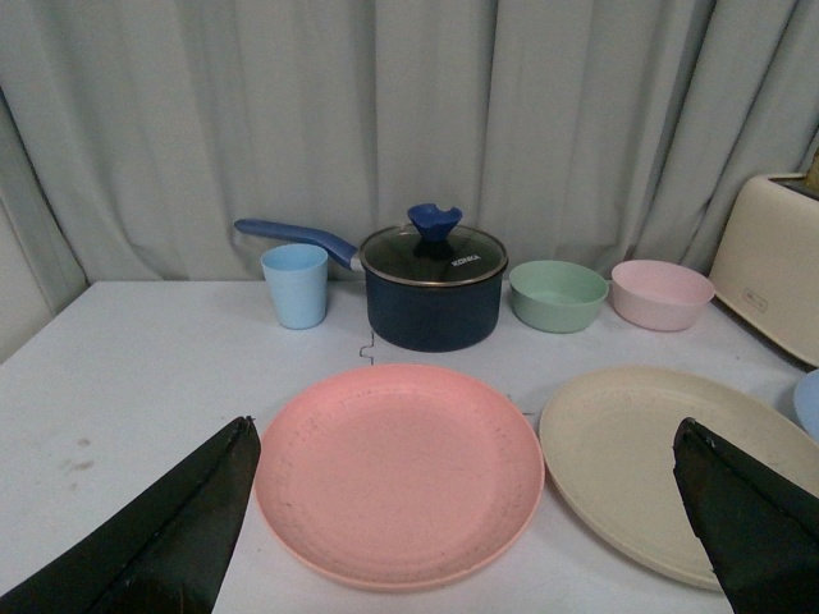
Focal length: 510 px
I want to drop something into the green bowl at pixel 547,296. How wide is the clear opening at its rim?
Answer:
approximately 4 inches
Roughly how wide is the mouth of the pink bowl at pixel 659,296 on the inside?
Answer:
approximately 4 inches
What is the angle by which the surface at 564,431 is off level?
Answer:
approximately 29 degrees
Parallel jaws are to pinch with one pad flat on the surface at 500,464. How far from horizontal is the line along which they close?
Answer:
approximately 59 degrees
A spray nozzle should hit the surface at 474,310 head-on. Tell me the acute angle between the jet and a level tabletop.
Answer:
approximately 4 degrees
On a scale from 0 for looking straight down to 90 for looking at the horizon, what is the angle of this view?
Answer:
approximately 59 degrees
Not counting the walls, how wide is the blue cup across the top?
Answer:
approximately 3 inches
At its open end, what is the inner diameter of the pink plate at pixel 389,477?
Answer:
approximately 8 inches
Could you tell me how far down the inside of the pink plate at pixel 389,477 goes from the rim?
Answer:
approximately 1 inch
